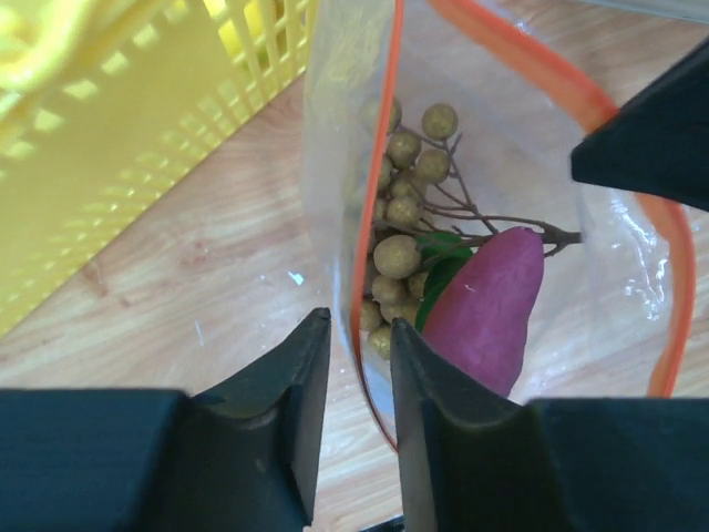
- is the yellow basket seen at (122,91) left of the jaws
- Yes
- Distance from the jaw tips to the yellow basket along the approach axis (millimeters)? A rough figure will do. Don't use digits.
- Eighty-three millimetres
